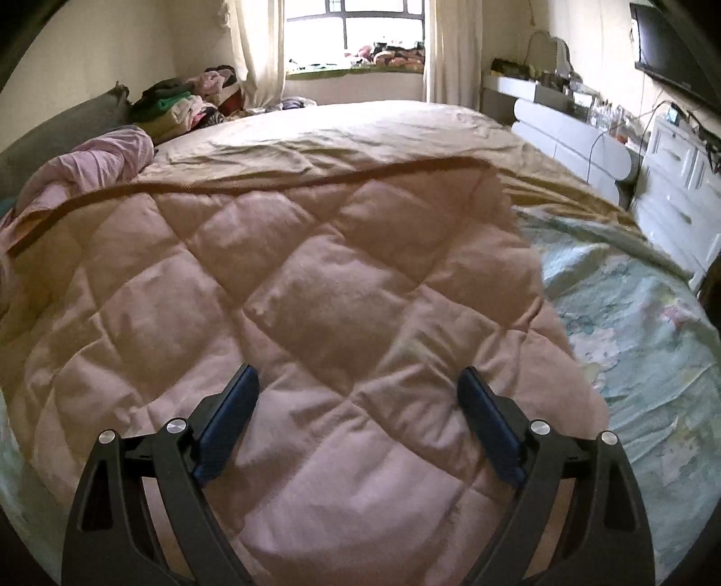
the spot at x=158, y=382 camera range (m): 0.101
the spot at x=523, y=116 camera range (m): 1.347
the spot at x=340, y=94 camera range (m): 1.976
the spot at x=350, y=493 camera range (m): 0.077
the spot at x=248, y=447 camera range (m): 0.085
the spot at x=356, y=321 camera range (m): 0.122
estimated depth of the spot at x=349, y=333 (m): 0.119
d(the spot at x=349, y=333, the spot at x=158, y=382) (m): 0.095
